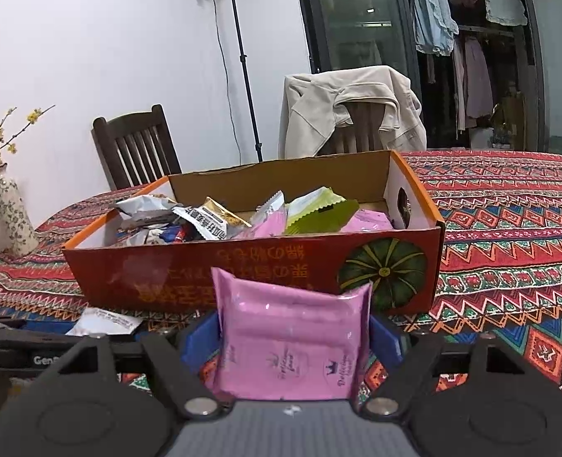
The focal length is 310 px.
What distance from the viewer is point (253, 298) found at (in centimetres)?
12.3

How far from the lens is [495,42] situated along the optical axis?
235.4cm

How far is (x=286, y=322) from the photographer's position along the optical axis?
4.61 inches

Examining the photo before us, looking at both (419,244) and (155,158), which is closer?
(419,244)

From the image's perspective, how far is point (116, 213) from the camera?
1.085ft

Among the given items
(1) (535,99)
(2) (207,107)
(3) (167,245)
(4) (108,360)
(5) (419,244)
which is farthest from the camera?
(1) (535,99)

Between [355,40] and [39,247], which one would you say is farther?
[355,40]

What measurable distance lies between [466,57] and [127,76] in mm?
2989

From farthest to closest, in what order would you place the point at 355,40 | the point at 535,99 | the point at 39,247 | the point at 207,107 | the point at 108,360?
the point at 535,99, the point at 355,40, the point at 207,107, the point at 39,247, the point at 108,360

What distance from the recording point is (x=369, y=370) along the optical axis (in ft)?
0.530

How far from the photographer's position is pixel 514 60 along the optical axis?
2460mm

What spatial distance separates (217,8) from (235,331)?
6.449ft

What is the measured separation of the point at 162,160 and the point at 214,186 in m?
0.856

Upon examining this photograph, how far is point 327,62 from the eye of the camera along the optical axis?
175.4 cm

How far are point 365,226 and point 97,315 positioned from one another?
0.256 meters

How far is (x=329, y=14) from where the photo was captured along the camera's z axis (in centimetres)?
164.7

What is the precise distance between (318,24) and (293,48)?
0.257 m

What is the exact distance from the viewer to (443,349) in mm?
79

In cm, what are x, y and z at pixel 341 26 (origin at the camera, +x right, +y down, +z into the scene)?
(38.3, -133.4, 168.5)

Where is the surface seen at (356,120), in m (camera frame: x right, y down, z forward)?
(0.287, -0.418, 1.115)

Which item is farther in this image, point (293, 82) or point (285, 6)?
point (285, 6)

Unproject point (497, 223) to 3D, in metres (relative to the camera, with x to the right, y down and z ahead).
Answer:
(0.248, -0.008, 0.291)

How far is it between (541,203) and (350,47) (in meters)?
1.846
